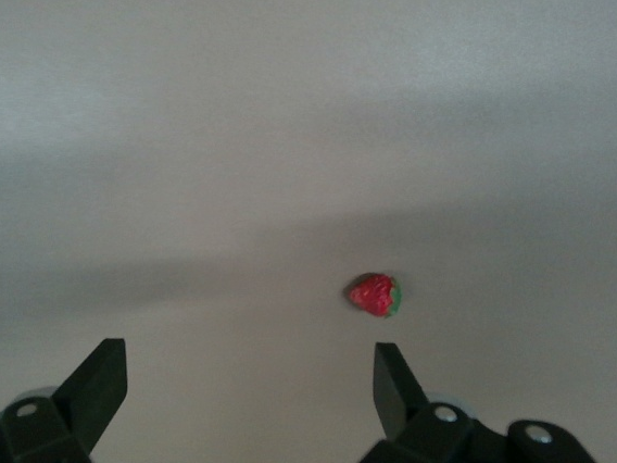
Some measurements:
(1) Looking at the picture, what's the actual width of the red strawberry? Round it.
Solution: about 0.03 m
